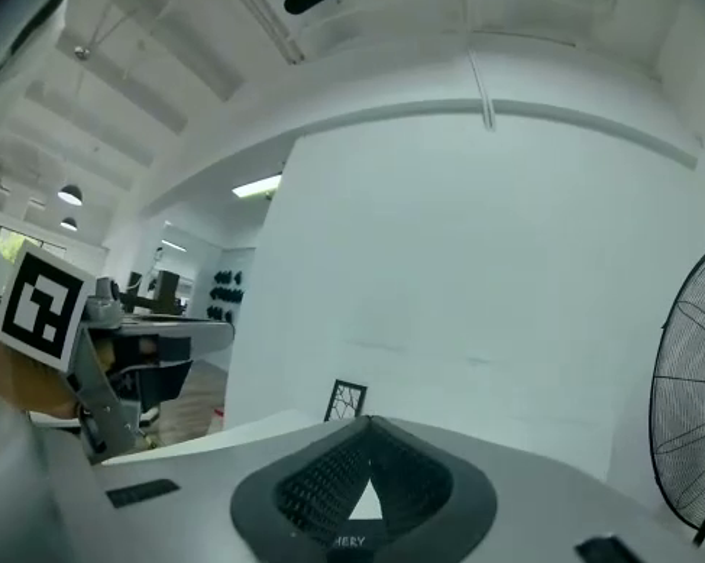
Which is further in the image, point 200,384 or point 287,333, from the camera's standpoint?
point 200,384

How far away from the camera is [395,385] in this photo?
60.2 centimetres

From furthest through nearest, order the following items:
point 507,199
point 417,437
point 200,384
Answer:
1. point 200,384
2. point 507,199
3. point 417,437

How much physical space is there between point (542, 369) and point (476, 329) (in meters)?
0.23

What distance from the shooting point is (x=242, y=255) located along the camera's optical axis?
4652 mm

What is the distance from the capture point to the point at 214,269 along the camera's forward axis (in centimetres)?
494.6

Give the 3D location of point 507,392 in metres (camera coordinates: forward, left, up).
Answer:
(0.465, -0.426, -0.299)

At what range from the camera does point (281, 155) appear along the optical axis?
1676mm

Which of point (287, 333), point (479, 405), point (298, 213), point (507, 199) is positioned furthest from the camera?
point (298, 213)

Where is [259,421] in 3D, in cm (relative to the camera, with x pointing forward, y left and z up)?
(55.4, 28.8, -41.1)

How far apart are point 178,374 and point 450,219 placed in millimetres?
801

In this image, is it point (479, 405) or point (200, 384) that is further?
point (200, 384)

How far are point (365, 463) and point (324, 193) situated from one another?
1.07 metres

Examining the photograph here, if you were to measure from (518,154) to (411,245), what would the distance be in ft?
1.97

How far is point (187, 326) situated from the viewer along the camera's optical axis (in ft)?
0.50

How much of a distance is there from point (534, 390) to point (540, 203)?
616mm

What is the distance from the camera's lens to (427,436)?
74 mm

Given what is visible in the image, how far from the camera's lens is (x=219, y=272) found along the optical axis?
190.25 inches

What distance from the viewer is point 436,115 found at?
92.7 cm

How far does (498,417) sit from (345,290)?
0.64 m

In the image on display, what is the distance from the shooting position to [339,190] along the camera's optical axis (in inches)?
38.84

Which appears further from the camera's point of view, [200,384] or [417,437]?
[200,384]

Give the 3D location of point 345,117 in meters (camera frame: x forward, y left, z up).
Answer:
(1.181, 0.059, 0.982)
